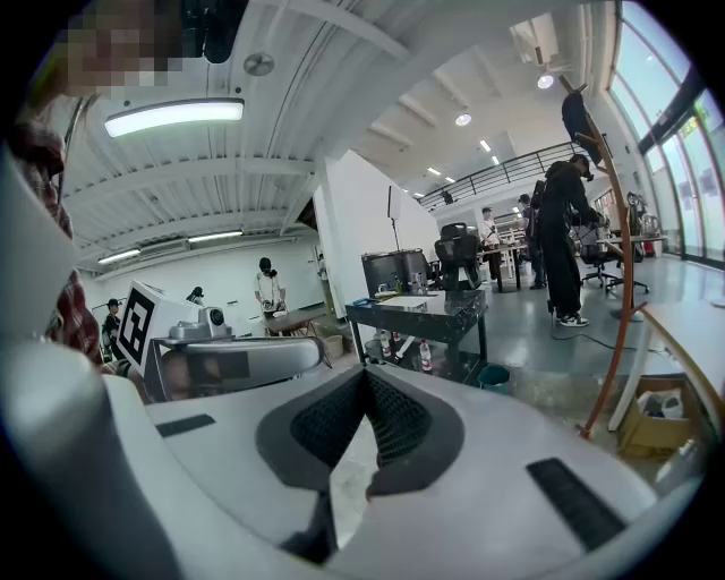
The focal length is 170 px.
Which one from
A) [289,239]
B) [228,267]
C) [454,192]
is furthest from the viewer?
[454,192]

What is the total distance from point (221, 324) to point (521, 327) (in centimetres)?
215.6

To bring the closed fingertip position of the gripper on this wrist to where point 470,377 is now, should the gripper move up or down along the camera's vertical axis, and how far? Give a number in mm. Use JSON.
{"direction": "down", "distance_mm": 543}

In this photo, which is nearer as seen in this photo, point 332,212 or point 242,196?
point 332,212

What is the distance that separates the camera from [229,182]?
210.7 cm

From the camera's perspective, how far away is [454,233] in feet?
5.996

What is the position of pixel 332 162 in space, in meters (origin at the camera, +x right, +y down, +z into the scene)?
(-0.434, -1.691, 2.051)

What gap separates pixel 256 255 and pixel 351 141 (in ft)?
13.980

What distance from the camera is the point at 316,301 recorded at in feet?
18.901

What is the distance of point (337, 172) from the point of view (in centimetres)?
208.5

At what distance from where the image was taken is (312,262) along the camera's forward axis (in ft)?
18.637

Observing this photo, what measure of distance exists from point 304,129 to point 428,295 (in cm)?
239.7

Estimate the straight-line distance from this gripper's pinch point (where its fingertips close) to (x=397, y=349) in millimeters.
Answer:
1598

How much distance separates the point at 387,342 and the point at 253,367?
1476 mm

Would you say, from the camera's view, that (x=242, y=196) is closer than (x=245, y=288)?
Yes

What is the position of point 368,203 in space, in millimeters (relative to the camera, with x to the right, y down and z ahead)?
(95, -1670, 3298)

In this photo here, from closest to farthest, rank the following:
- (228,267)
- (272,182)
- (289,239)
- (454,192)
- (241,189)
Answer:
1. (241,189)
2. (272,182)
3. (228,267)
4. (289,239)
5. (454,192)

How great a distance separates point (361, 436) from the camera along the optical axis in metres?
1.019

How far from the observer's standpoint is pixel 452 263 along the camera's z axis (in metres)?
1.906

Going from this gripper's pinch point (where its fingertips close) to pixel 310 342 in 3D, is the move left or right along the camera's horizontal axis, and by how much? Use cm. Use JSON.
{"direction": "left", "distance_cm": 3.5}

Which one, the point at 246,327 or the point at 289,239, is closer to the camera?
the point at 246,327

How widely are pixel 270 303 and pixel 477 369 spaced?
9.703 ft

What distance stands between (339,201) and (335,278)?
136.4cm

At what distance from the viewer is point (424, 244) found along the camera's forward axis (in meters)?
4.472

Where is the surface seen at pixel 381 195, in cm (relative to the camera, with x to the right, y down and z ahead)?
(39.1, -205.8, 365.4)

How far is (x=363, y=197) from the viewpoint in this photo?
3.242 m

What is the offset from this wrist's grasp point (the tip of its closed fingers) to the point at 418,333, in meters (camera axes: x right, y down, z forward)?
(0.310, 0.215, 0.805)
